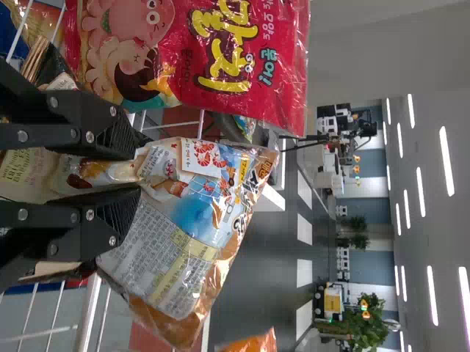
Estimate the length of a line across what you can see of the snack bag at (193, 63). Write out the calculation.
Actual span ≈ 19.7 cm
Edges: (81, 60), (306, 67)
Span in the image = √((306 − 81)² + (67 − 60)²) = 225 px
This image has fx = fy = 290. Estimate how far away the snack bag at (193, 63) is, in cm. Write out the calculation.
Distance = focal length × actual span / span in the image = 290 × 19.7 / 225 = 25.4 cm
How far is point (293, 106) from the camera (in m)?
0.26
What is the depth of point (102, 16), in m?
0.23
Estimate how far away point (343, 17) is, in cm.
149.5
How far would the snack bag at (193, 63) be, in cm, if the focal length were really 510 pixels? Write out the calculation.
Distance = focal length × actual span / span in the image = 510 × 19.7 / 225 = 44.7 cm
